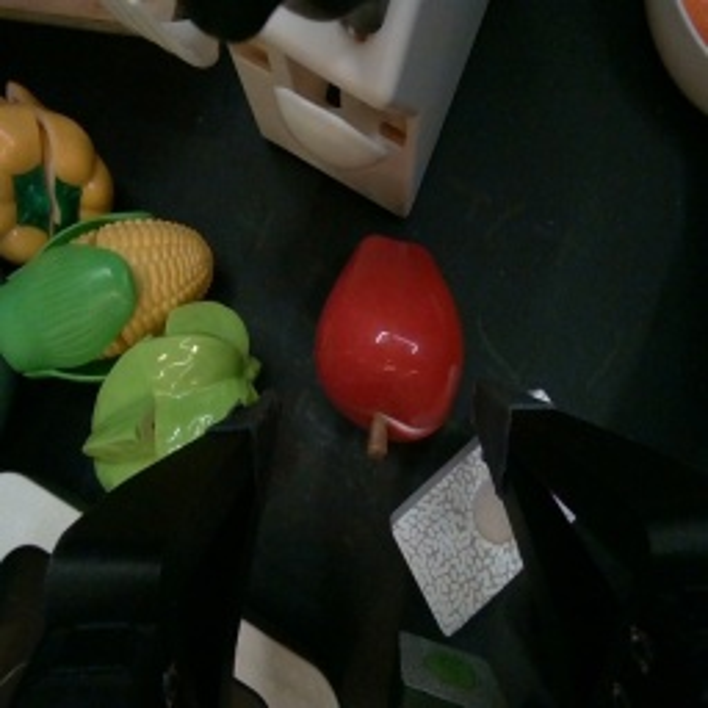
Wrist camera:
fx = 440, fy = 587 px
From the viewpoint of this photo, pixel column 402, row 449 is 191 mm away.
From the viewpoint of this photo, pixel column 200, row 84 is 215 mm away.
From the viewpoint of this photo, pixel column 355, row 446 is 192 mm away.
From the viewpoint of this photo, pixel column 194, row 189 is 211 mm away.
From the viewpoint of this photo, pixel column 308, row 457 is 194 mm away.
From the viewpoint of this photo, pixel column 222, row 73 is 215 mm away.
